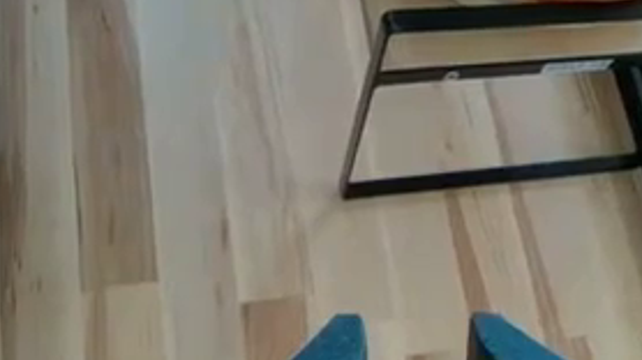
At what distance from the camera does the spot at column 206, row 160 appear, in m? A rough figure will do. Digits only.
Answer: 0.47
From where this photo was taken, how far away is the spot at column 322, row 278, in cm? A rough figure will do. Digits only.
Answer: 45
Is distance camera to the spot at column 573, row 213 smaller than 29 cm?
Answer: No.
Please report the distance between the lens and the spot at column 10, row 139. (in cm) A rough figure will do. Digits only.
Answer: 46
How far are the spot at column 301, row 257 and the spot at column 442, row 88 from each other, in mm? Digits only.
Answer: 151
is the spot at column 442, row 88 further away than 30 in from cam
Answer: No.
